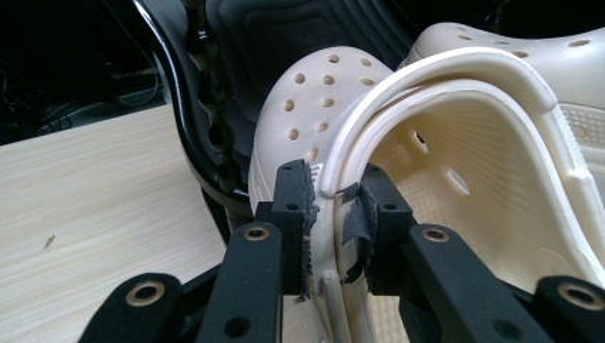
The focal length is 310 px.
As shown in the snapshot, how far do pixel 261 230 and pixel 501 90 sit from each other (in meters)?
0.09

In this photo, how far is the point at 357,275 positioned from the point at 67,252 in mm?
331

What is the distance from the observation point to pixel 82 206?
344mm

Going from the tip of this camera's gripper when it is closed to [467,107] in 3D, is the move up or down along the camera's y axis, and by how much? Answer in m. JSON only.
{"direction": "up", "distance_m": 0.031}

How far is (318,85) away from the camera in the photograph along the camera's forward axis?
0.545ft

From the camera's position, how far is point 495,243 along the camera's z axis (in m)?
0.16

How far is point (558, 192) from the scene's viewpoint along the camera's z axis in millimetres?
109

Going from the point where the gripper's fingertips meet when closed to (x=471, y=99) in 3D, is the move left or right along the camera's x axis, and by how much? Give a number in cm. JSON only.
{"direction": "right", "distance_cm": 4.7}

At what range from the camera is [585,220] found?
11.1 cm

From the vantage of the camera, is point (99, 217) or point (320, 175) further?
point (99, 217)

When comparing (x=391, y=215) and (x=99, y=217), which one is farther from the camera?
(x=99, y=217)

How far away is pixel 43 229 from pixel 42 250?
0.03 metres

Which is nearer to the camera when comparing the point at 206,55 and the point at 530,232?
the point at 530,232

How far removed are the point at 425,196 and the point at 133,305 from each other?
16.5cm

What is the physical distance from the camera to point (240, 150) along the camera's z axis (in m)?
0.22

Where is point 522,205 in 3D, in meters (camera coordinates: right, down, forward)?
(0.091, 0.014, 0.128)

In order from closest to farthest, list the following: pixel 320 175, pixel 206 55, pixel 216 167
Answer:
pixel 320 175, pixel 206 55, pixel 216 167

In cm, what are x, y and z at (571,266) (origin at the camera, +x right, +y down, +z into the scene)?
(9.9, 3.5, 11.3)

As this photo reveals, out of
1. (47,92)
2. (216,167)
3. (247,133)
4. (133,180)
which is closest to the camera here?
(216,167)

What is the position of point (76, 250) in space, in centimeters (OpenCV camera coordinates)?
(-22.3, 7.8, 30.2)

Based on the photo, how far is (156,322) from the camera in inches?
2.04

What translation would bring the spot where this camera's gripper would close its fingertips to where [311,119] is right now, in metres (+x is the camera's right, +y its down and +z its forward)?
(-0.005, -0.033, 0.036)

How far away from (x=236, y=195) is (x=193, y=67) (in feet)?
0.34

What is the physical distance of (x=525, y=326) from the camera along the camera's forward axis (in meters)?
0.05

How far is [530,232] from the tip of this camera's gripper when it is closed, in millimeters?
88

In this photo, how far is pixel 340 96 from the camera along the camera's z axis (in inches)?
6.23

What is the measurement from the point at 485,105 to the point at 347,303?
0.08m
